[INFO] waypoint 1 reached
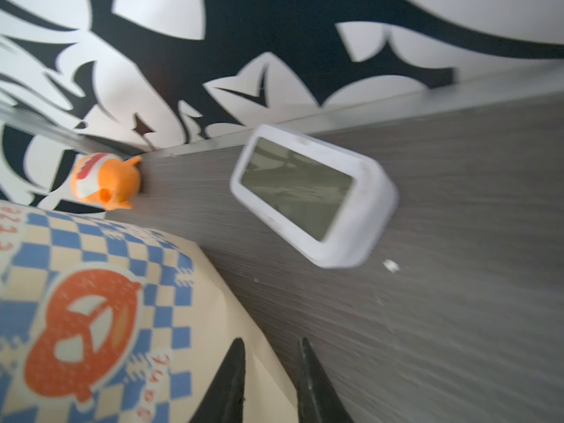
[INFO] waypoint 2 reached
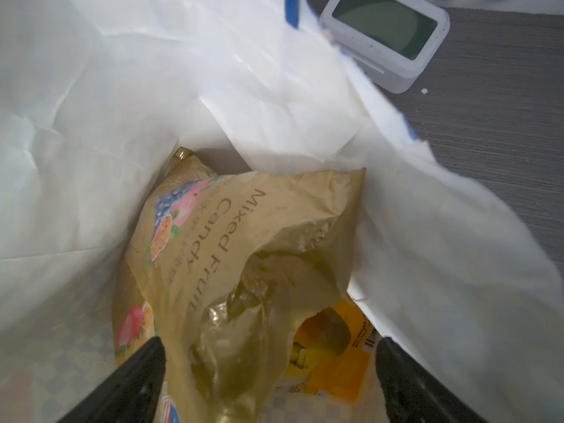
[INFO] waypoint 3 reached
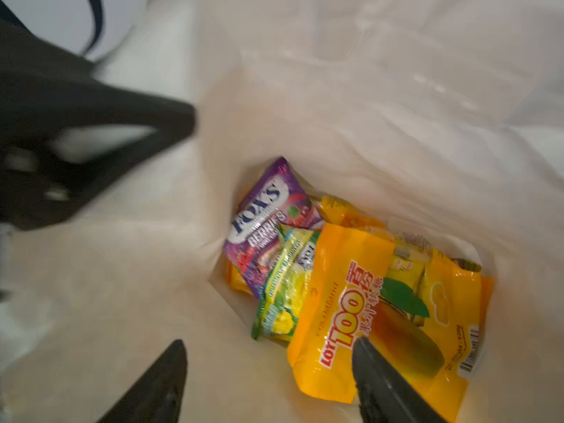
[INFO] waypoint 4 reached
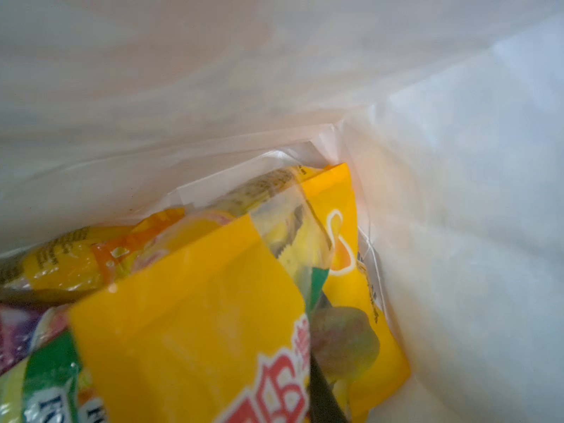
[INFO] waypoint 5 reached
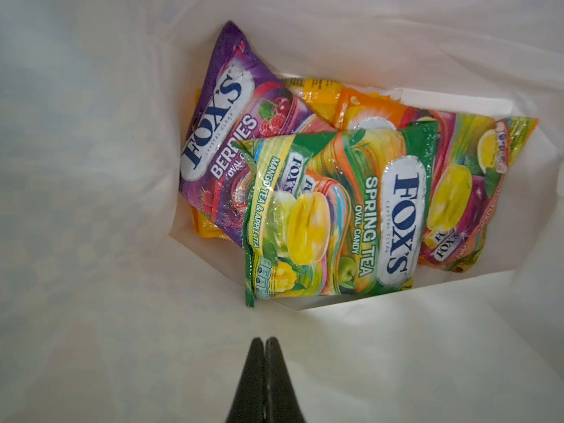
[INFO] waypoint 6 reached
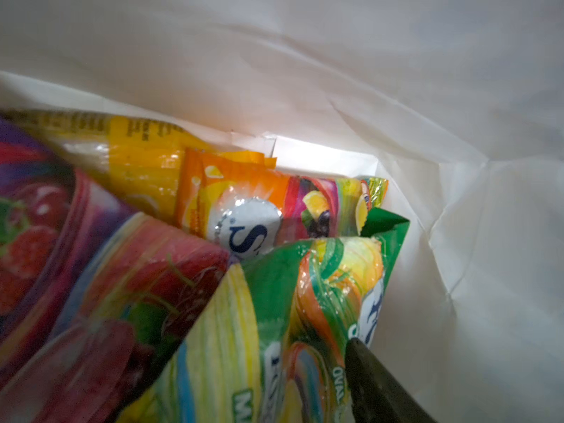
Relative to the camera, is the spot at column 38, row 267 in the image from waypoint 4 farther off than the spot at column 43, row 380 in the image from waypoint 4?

Yes.

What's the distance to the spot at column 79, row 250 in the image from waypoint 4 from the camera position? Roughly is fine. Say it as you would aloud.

Fifteen centimetres.

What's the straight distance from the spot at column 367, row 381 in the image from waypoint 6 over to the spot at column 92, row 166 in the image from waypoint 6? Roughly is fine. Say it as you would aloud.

Twelve centimetres.

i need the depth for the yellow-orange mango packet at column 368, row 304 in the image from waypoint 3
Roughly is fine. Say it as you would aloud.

Twenty-one centimetres.

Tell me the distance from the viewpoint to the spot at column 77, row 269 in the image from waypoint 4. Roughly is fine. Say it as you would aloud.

Fourteen centimetres.

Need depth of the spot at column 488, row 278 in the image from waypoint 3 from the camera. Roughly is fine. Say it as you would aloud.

Twenty-three centimetres.

